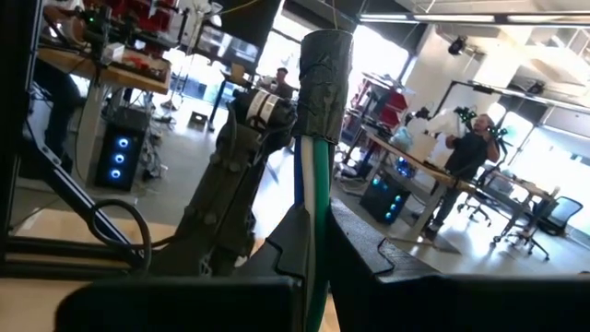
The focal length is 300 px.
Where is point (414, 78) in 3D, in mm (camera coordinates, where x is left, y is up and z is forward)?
(-1984, 1425, 4866)

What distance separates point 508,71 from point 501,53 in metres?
0.30

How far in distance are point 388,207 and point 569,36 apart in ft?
10.87

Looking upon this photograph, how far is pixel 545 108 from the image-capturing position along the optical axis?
15.020 ft

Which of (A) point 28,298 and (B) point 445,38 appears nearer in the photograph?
(A) point 28,298

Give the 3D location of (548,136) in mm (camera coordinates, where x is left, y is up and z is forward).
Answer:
(-3886, 435, 4474)

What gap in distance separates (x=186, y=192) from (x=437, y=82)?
4283mm

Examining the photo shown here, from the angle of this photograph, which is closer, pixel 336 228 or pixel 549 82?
pixel 336 228

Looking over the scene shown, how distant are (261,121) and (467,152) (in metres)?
3.54

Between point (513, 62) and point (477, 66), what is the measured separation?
54.2 cm

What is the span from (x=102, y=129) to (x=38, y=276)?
186.4 centimetres

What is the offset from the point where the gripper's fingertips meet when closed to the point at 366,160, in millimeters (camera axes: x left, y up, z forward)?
(-1004, 83, 4042)

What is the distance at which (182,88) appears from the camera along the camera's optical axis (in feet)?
13.36

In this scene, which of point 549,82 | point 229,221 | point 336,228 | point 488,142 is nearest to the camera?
point 336,228

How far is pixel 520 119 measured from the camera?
4.70 meters

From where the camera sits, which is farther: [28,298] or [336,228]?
[28,298]

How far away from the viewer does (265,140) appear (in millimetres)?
329

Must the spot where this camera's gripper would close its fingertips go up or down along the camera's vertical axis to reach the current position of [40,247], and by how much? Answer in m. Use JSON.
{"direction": "down", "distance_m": 0.107}

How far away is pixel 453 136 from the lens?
3.27m

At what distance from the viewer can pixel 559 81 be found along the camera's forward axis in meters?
4.52

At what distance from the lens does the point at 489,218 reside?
4.40 meters

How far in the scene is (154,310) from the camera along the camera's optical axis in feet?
0.11

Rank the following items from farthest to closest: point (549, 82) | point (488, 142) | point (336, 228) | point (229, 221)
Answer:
1. point (549, 82)
2. point (488, 142)
3. point (229, 221)
4. point (336, 228)

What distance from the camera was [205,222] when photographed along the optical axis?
308 mm

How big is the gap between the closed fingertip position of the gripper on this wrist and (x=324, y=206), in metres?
0.02

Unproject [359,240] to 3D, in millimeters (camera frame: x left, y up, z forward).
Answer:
(-16, -18, 72)

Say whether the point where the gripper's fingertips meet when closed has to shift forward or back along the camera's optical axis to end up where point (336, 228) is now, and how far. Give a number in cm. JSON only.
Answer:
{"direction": "back", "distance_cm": 2.7}
